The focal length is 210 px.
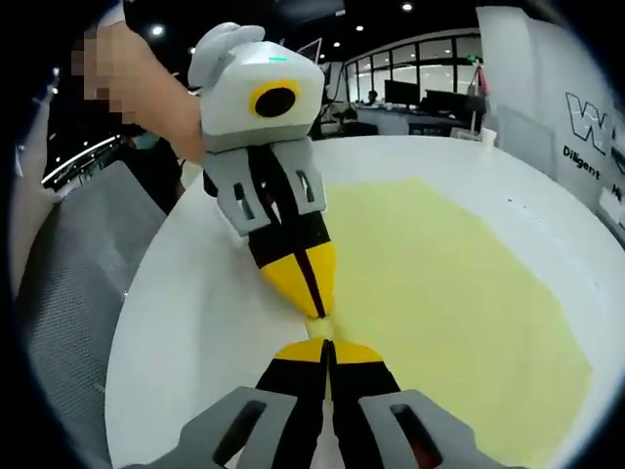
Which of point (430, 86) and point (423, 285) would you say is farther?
point (430, 86)

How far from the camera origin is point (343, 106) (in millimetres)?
3947

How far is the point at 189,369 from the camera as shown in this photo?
104 mm

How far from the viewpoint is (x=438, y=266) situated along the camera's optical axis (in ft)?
0.51

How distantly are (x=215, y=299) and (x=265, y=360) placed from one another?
0.07 meters

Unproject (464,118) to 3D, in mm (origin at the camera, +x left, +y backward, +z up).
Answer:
(-1653, -1691, 1486)

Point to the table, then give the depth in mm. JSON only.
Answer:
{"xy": [195, 322], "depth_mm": 135}

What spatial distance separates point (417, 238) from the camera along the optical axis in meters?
0.18

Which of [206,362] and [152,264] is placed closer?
[206,362]

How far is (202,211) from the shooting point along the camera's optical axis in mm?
287

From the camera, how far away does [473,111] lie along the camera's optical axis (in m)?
1.53

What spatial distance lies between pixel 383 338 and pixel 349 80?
6.48 m

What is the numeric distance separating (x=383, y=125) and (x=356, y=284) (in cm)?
247.3

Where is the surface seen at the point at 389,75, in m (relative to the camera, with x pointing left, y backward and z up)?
(-1.541, -3.532, 4.015)

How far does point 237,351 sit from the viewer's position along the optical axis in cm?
11.8

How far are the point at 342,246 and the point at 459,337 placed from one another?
0.403 feet

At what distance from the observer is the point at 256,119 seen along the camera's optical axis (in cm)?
9.4

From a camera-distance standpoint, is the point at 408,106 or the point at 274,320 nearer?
the point at 274,320
